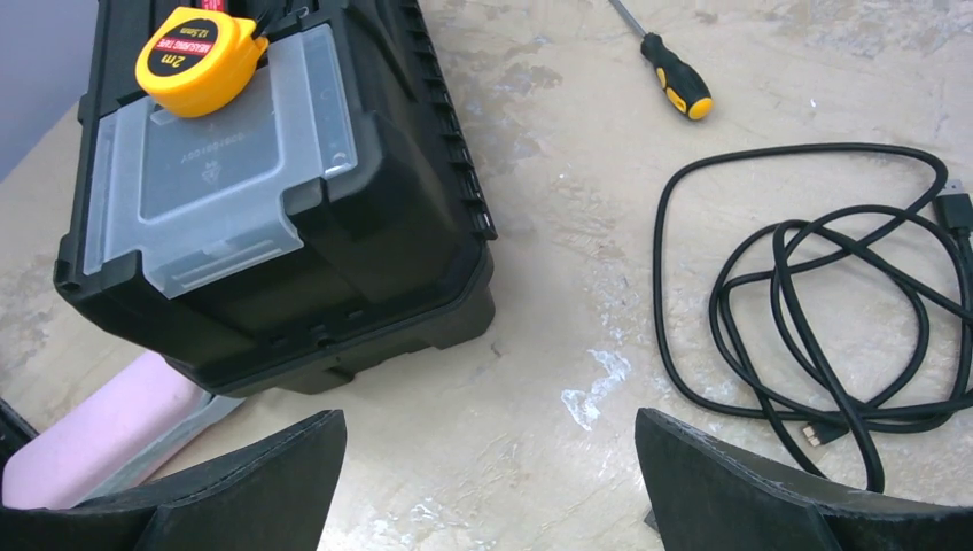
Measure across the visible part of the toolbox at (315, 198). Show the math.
Actual size ≈ 21.6 cm
Endpoints: (75, 198), (483, 198)
Size in pixels = 483 - 75 = 408 px
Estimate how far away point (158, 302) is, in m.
0.231
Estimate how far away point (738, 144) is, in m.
0.413
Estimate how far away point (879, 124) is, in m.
0.393
